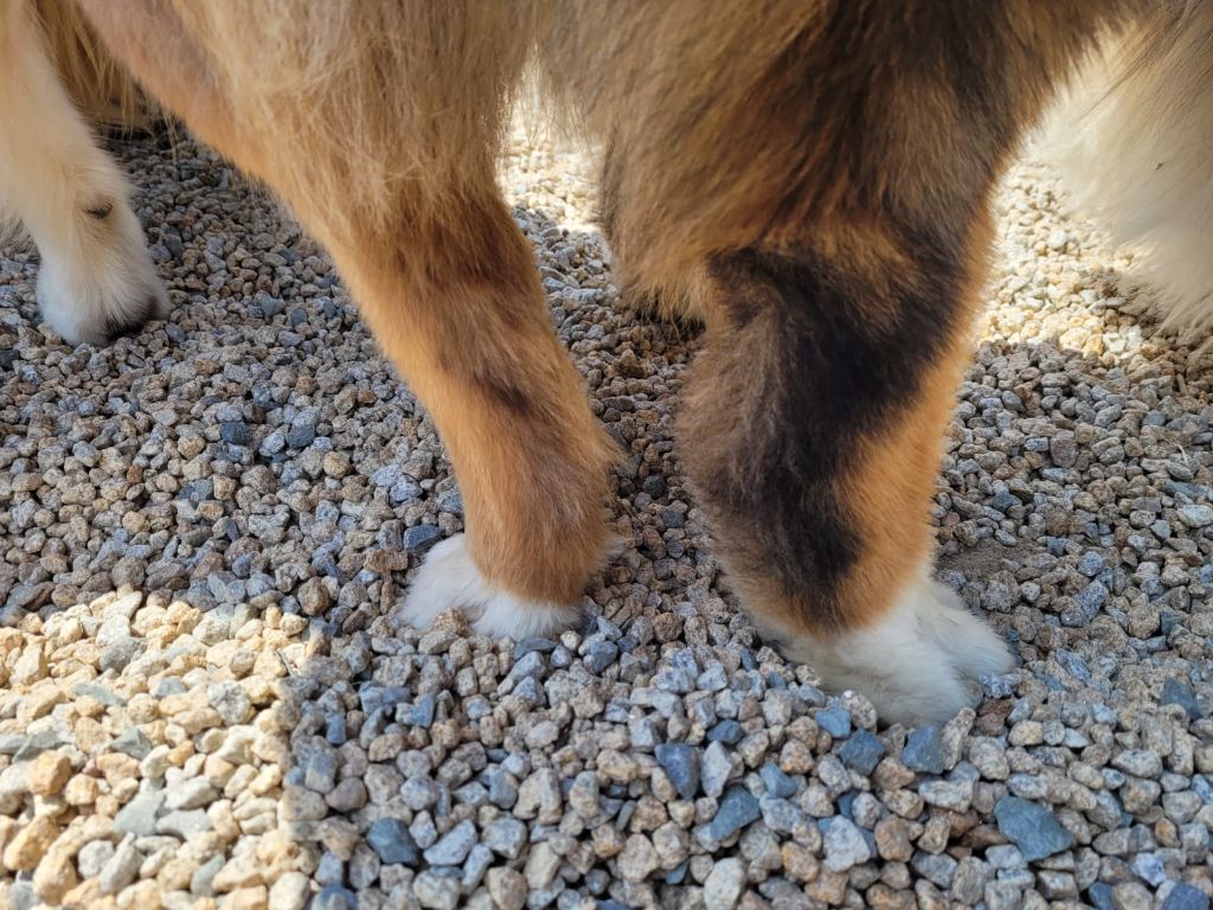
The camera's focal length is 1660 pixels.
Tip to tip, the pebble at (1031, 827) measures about 0.025 m.
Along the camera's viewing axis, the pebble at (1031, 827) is 0.480 m out.
